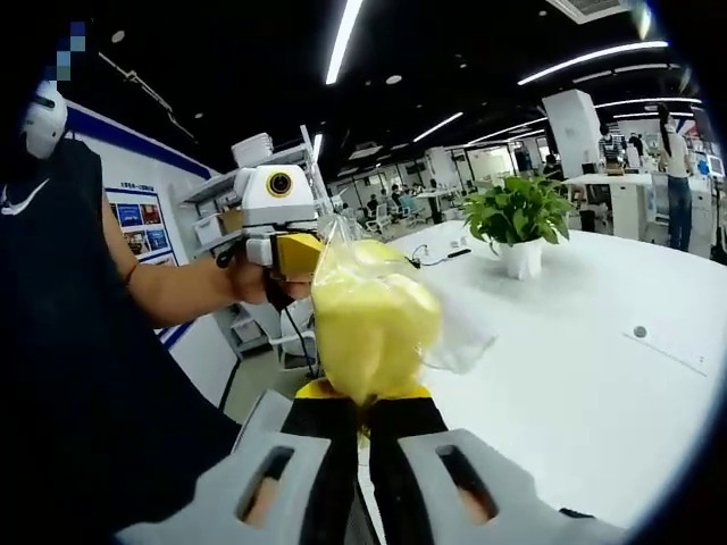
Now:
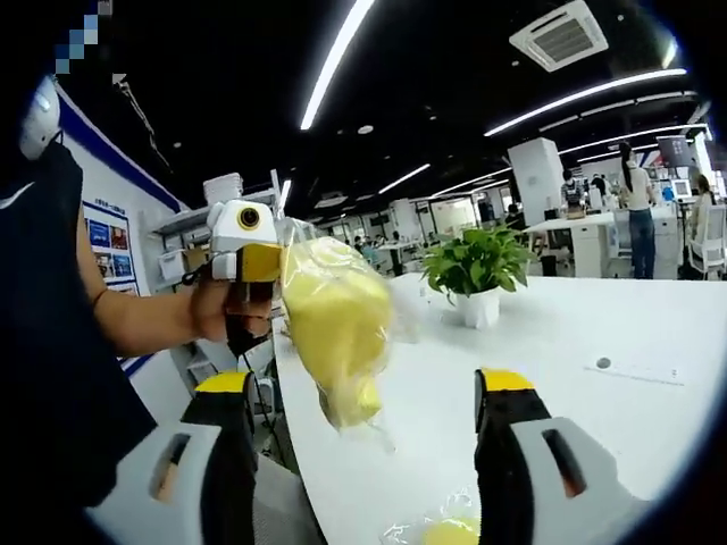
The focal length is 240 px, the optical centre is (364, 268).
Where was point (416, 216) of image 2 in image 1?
[452, 164]
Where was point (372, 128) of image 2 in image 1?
[400, 78]
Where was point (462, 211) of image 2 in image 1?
[499, 160]
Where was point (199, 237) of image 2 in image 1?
[233, 200]
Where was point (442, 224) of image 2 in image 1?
[479, 172]
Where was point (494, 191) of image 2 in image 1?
[531, 140]
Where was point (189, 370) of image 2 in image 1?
[232, 329]
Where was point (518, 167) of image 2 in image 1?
[554, 117]
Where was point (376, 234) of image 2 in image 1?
[413, 182]
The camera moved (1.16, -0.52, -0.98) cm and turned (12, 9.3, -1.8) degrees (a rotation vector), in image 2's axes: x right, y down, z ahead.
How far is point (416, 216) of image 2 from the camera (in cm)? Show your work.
Same point in image 1: (452, 164)
Lens distortion: too large to triangulate
Estimated depth ≈ 595.7 cm
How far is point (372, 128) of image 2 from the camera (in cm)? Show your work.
Same point in image 1: (400, 78)
Lens distortion: too large to triangulate
Estimated depth ≈ 322.8 cm
